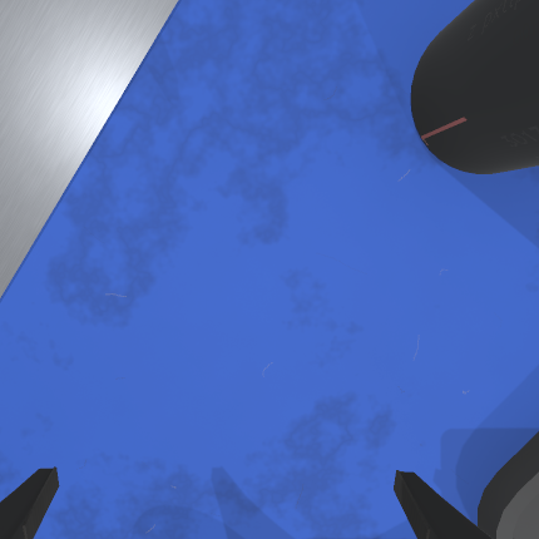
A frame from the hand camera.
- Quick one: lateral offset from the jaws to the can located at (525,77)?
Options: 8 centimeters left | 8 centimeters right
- 8 centimeters right
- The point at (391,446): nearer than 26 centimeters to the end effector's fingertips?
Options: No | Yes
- Yes
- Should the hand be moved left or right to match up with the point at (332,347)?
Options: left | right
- right
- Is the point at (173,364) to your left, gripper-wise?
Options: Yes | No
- Yes
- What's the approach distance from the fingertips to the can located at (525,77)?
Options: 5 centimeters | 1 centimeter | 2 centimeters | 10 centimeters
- 2 centimeters
